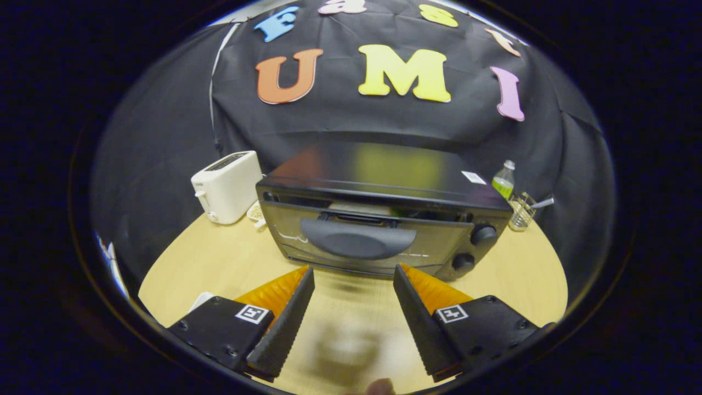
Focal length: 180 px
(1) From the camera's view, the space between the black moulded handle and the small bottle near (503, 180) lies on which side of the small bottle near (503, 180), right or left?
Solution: Left.
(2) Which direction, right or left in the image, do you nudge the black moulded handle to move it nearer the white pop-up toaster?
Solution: Left.
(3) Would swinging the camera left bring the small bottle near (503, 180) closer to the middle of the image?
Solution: No.
